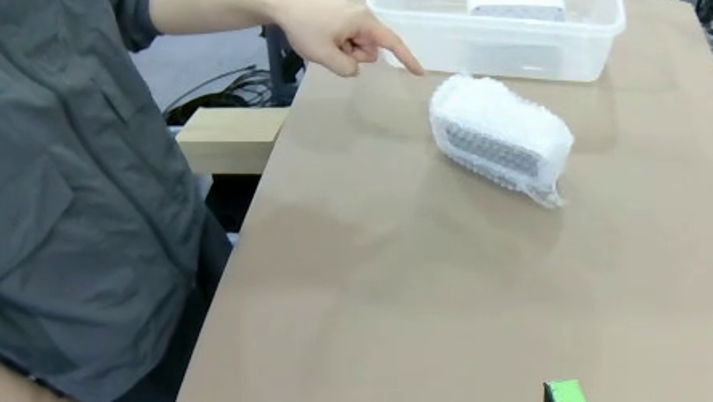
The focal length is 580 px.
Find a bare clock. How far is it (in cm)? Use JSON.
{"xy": [516, 2], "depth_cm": 72.7}
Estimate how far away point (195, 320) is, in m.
0.742
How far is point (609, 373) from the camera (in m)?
0.489
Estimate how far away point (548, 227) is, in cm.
59.0
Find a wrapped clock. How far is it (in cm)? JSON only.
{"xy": [501, 137], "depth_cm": 57.3}
